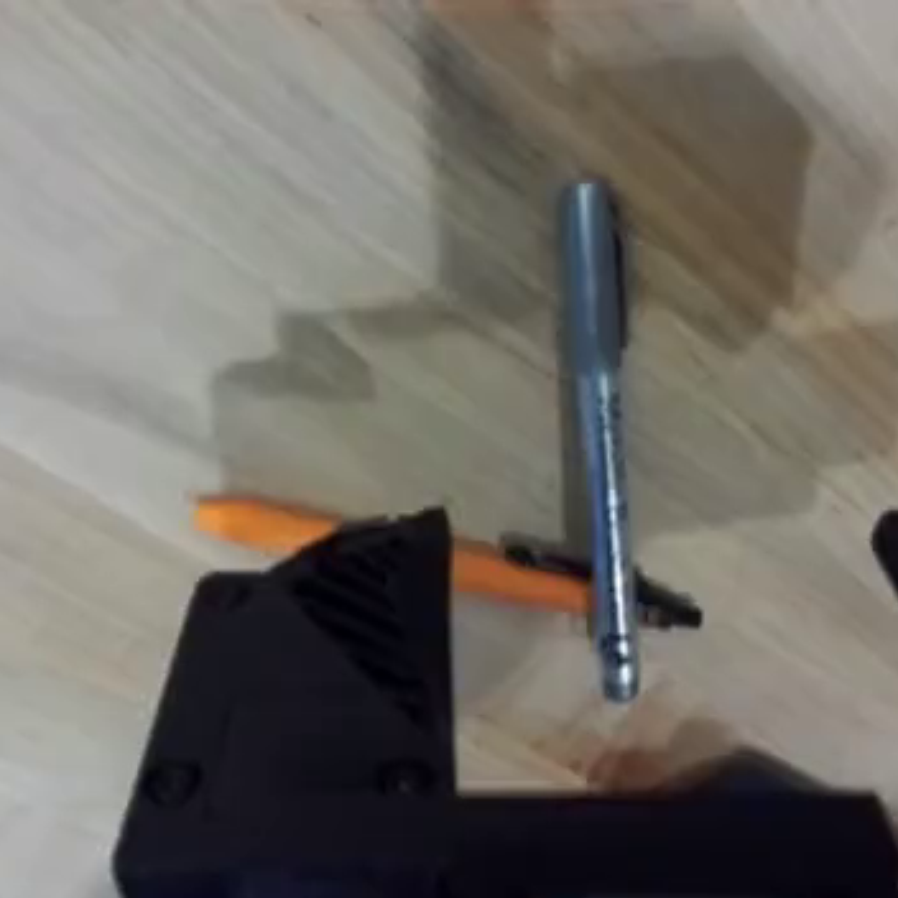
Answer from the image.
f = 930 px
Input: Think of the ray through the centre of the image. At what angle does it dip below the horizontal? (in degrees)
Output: 63
